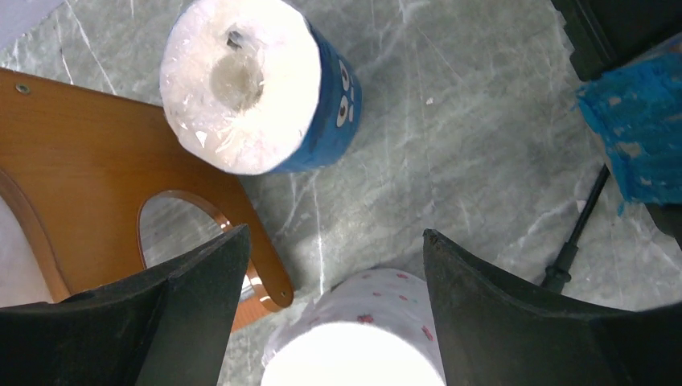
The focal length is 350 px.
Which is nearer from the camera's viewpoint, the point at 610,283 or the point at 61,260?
the point at 61,260

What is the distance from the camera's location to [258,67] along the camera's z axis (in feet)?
0.645

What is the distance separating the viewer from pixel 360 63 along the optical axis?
290mm

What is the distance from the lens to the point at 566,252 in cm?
24.4

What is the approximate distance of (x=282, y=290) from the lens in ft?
0.975

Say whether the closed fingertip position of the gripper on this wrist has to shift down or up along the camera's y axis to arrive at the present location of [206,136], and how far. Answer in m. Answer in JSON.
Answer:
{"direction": "up", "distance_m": 0.052}

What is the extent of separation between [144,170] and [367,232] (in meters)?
0.171

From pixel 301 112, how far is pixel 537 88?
178 millimetres

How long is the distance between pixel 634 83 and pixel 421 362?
0.155 m

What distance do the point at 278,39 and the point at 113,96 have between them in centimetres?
13.2

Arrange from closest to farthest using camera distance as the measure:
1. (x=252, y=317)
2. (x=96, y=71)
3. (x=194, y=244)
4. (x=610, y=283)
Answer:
(x=610, y=283)
(x=252, y=317)
(x=194, y=244)
(x=96, y=71)

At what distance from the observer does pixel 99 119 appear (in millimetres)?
217

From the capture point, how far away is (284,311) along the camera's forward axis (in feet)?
1.045

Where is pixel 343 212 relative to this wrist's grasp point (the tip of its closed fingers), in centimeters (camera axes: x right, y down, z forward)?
(0.3, 0.0, 15.0)

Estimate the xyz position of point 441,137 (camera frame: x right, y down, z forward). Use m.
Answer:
(0.074, -0.043, 0.275)

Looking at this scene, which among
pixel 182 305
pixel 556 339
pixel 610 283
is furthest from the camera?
pixel 610 283

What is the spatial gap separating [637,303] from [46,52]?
605 mm

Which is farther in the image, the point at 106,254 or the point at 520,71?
the point at 520,71

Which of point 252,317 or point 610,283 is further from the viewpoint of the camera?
point 252,317

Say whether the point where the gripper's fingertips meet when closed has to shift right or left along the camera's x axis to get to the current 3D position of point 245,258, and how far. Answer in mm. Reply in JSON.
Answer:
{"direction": "left", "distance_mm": 36}

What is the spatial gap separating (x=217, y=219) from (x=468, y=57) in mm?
234

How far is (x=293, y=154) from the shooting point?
0.202m

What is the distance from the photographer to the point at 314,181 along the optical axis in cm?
30.5

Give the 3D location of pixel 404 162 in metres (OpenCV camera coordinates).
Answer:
(0.047, -0.024, 0.283)

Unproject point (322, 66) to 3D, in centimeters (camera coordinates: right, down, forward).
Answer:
(-1.4, -7.0, 19.6)

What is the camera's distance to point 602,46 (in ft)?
0.499

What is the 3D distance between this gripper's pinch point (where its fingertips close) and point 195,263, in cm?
6.2
